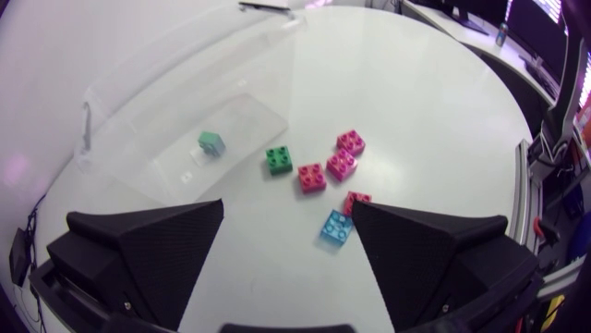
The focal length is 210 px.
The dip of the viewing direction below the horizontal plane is 59°.
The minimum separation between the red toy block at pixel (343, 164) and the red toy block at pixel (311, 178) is 1 cm.
